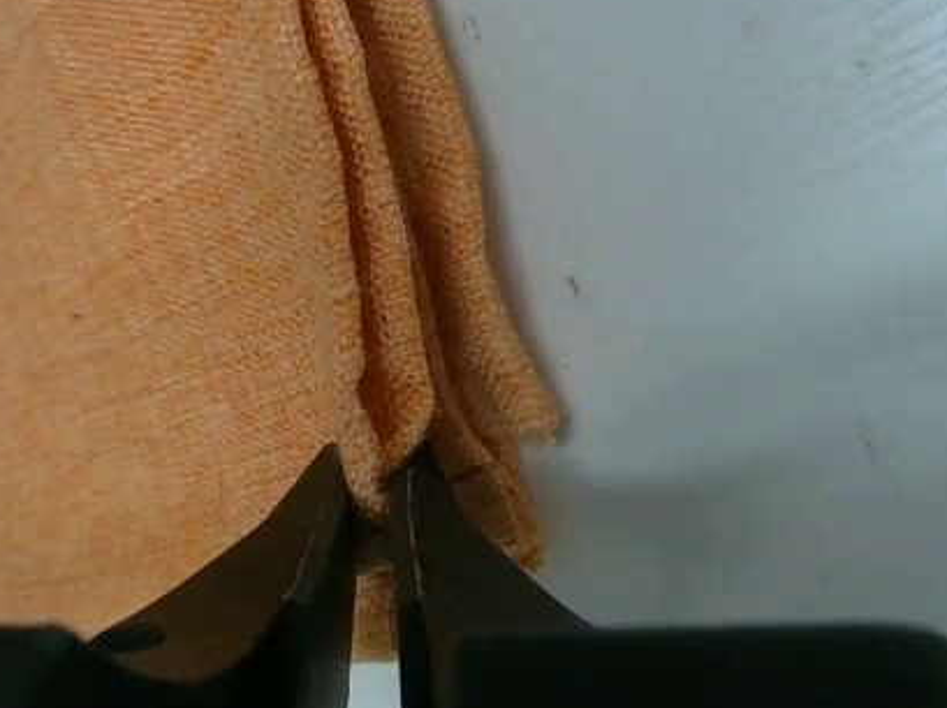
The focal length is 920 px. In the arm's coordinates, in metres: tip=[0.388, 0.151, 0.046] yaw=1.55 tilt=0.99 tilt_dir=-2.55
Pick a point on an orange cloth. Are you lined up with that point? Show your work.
Orange cloth: at (75, 174)
Going straight down, the gripper lands at: (436, 444)
Error right in the picture ~ -0.093 m
Error up in the picture ~ 0.050 m
Picture right, in the arm's axes = (cos(yaw), sin(yaw)) = (cos(1.55), sin(1.55)) = (0.021, 1.000)
Picture up, in the arm's axes = (-sin(yaw), cos(yaw)) = (-1.000, 0.021)
Move = error right * picture right + error up * picture up = -0.093 * (0.021, 1.000) + 0.050 * (-1.000, 0.021) = (-0.052, -0.092) m
Goal = tip + move = (0.388, 0.151) + (-0.052, -0.092) = (0.336, 0.059) m
Distance to move = sqrt((-0.052)**2 + (-0.092)**2) = 0.106 m
Lined up (within 0.02 m)? 0.106 >= 0.02, so no
